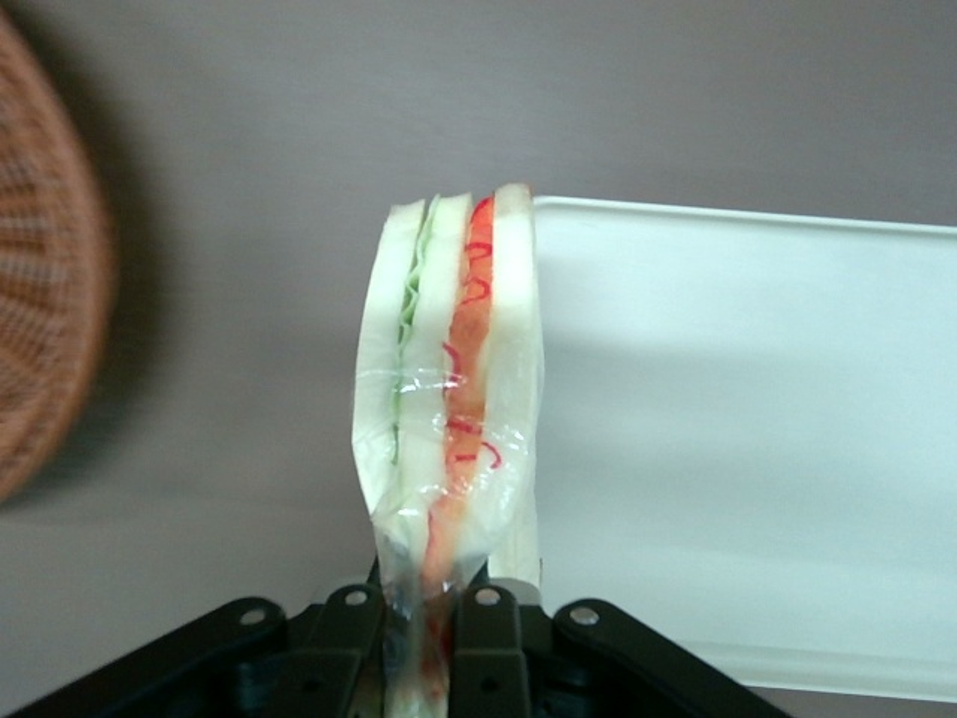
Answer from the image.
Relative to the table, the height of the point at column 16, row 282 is 0.015 m.
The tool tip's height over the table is 0.154 m.
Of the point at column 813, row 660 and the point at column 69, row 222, the point at column 813, row 660 is lower.
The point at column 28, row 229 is 0.015 m above the table.
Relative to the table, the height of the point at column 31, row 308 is 0.015 m.
